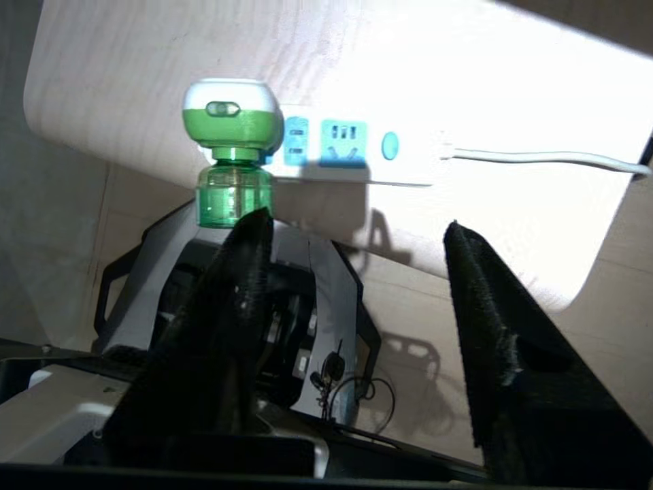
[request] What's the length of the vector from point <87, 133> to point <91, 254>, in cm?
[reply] About 87.7 cm.
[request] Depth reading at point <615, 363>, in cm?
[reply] About 111.9 cm.
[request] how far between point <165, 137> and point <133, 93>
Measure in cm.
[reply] About 4.0 cm.
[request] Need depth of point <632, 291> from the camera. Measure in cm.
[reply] About 109.1 cm.
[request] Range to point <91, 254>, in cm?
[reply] About 111.6 cm.
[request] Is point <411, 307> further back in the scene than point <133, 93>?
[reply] Yep.
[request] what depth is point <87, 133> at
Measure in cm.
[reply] About 34.6 cm.
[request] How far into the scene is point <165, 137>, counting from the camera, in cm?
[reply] About 34.1 cm.
